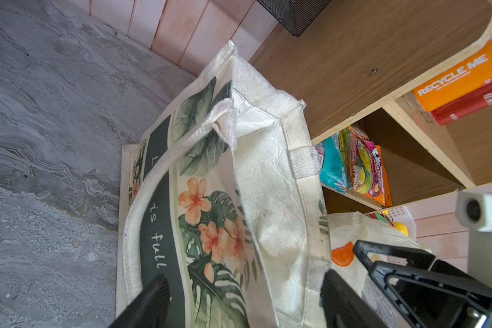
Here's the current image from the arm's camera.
**Question:** How far laterally do the gripper fingers have to travel to be aligned with the orange can at [490, 60]? Use millimeters. Reply in plain English.
**Answer:** It comes to 222 mm to the right.

**Question:** At what distance from the camera does the orange can at [490, 60] appear? Use millimeters. Reply in plain English.
**Answer:** Close to 191 mm.

**Question:** Need the vertical delta between the gripper's pointing axis and the orange can at [490, 60] in gripper coordinates. Use millimeters. Reply in plain English.
**Answer:** That's 78 mm up, gripper frame.

